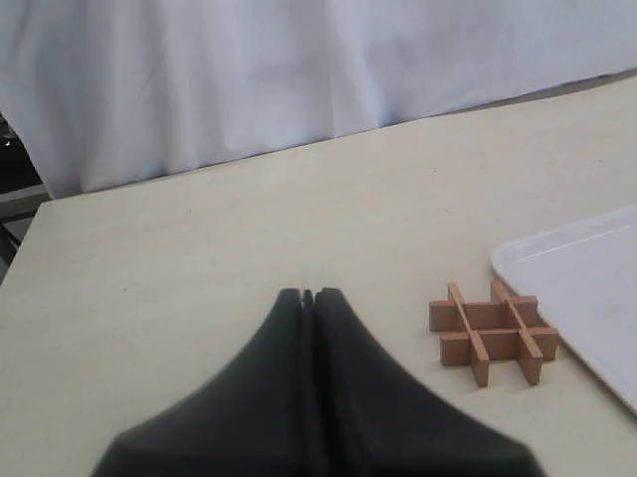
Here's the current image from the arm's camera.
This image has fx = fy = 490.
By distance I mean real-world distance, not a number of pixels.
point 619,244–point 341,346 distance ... 41.2 cm
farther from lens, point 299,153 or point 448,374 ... point 299,153
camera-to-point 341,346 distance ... 8.6 cm
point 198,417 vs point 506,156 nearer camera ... point 198,417
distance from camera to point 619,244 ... 41.5 cm
